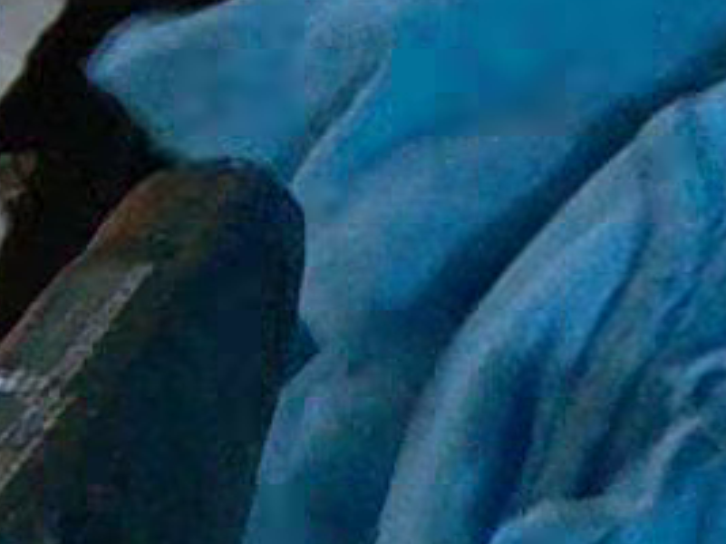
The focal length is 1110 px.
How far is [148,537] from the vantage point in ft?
0.241

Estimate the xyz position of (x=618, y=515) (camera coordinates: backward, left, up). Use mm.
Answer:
(-95, -22, -21)

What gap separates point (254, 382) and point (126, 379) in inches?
0.84

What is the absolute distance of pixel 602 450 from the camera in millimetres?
95

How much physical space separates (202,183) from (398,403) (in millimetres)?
33

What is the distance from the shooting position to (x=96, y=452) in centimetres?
6.8

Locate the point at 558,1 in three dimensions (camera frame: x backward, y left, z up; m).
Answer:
(-0.120, -0.022, 0.030)

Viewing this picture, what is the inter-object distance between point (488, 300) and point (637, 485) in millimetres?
23

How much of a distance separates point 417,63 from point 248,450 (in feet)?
0.177

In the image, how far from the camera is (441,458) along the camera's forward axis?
0.328 feet

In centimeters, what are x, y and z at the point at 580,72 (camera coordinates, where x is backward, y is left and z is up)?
(-11.8, -2.4, 2.2)

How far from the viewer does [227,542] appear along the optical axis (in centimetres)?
8.8

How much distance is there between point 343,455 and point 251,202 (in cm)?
3.5

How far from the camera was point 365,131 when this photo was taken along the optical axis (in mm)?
129

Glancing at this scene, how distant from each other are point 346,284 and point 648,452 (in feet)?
0.134

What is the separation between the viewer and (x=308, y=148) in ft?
0.451

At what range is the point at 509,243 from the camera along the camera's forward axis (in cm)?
11.4

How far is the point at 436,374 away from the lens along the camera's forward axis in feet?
0.354
